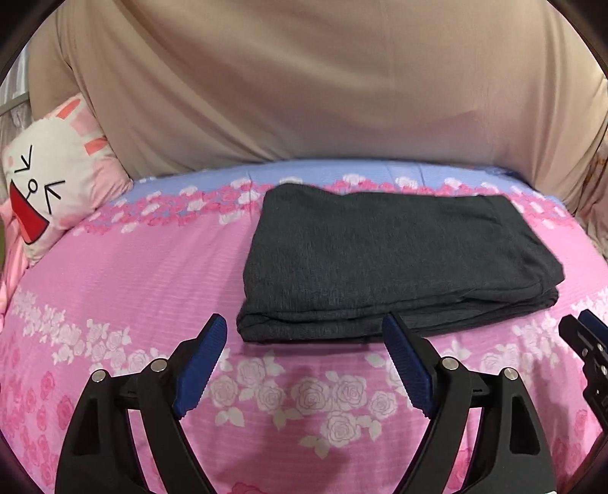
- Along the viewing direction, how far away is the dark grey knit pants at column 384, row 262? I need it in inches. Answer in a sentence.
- The photo places the dark grey knit pants at column 384, row 262 at a depth of 7.5 inches.
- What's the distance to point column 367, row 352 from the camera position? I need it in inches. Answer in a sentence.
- Point column 367, row 352 has a depth from the camera of 6.3 inches.
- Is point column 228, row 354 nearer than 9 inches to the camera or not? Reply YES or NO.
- YES
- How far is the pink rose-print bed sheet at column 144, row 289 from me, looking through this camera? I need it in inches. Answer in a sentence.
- In camera coordinates, the pink rose-print bed sheet at column 144, row 289 has a depth of 8.5 inches.
